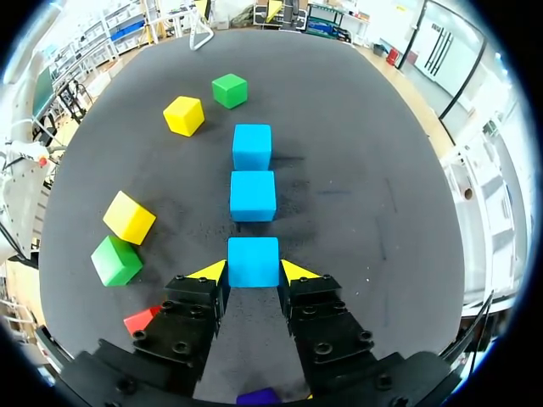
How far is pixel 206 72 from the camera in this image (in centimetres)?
23.0

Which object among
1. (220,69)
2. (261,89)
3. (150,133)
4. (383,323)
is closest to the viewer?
(383,323)

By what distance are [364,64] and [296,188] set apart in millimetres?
431

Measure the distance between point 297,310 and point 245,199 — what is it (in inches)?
2.95

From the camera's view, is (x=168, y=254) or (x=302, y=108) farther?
(x=302, y=108)

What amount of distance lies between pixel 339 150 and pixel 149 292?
0.742ft

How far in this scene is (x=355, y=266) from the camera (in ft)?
0.419

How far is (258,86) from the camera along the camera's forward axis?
0.695ft

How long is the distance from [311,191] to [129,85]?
383mm

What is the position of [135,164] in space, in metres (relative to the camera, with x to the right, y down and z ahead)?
(-0.135, -0.035, 0.158)

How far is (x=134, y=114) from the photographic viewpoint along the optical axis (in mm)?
191

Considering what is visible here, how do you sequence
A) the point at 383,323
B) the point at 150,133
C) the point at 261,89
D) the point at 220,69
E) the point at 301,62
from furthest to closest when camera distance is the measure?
the point at 301,62 → the point at 220,69 → the point at 261,89 → the point at 150,133 → the point at 383,323

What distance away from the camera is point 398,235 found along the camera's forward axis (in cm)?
13.8

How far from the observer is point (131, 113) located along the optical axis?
0.193 meters

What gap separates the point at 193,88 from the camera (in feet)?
0.692

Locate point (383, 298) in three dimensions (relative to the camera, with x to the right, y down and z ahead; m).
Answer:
(0.112, 0.092, 0.115)

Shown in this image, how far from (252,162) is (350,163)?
104 mm

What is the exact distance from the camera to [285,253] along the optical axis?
132 millimetres

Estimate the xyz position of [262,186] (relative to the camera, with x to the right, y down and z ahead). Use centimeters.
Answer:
(0.2, -0.8, 12.1)

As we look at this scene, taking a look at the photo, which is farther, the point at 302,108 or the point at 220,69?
the point at 220,69

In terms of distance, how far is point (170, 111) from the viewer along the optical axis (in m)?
0.150

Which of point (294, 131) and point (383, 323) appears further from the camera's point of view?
point (294, 131)

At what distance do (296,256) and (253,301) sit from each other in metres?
0.048
